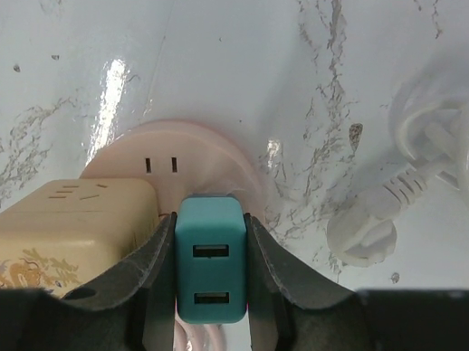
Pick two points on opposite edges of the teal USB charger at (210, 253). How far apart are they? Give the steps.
Physical size ≈ 4.8 cm
Edges: (210, 197), (210, 323)
Apparent size = 323 - 197 = 126 px
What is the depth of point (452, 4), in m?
0.169
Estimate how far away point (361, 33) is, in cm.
17.5
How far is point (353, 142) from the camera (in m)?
0.192
